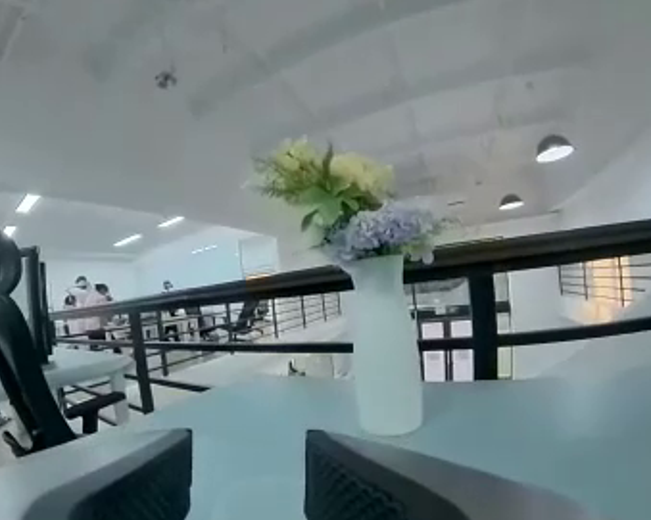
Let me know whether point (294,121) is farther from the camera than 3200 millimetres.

Yes.

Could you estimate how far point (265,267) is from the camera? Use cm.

566.2

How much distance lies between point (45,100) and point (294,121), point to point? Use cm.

338.6

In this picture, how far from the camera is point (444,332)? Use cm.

694.3

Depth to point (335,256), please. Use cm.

39.3

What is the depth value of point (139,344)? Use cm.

115.4

